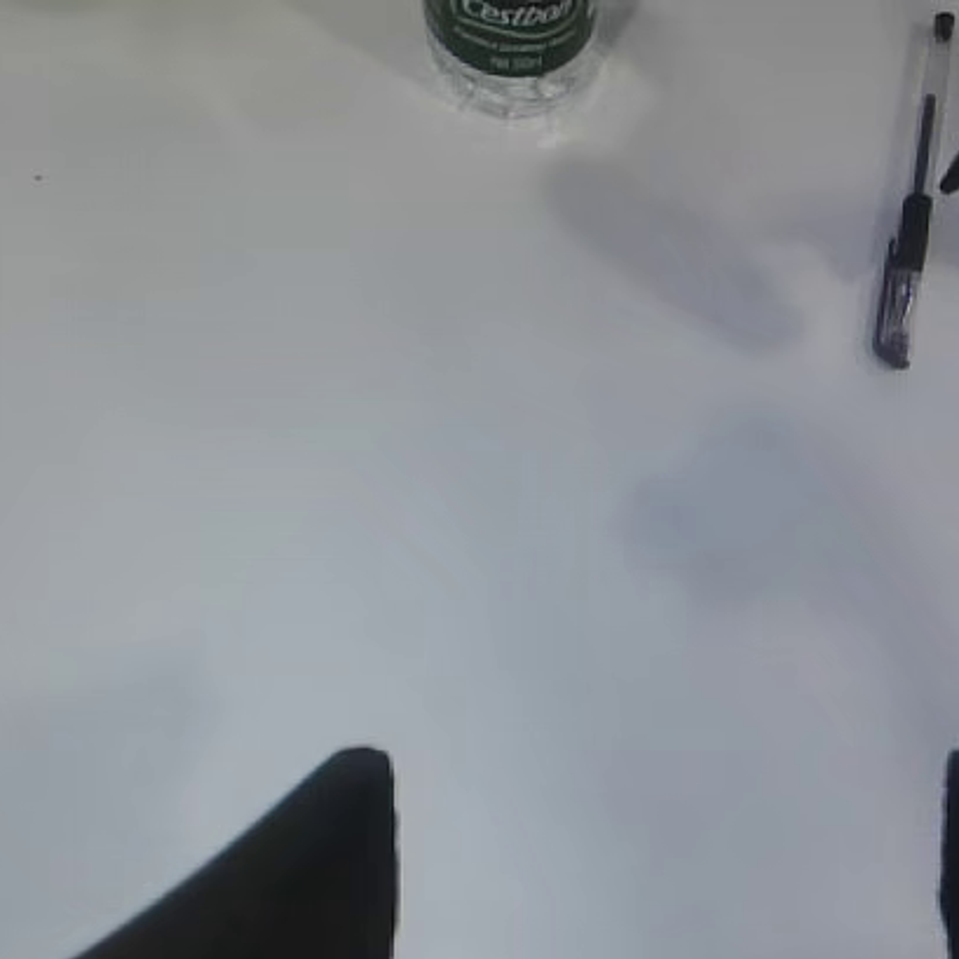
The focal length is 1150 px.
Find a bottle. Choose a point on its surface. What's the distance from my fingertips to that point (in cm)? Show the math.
Where the fingertips would meet: pixel (671, 826), depth ≈ 12.0 cm
Bottle: pixel (512, 57), depth ≈ 38.3 cm
Ahead = object depth - fingertip depth = 38.3 - 12.0 = 26.3 cm
Right of the fingertips ≈ -4.8 cm
Down from the fingertips ≈ -18.6 cm
Total distance = √(ahead² + right² + down²) = √(26.3² + (-4.8)² + (-18.6)²) = 32.6 cm
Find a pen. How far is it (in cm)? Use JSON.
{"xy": [908, 247], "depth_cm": 41.1}
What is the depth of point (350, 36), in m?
0.419
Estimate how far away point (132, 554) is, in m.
0.357
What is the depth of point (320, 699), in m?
0.350
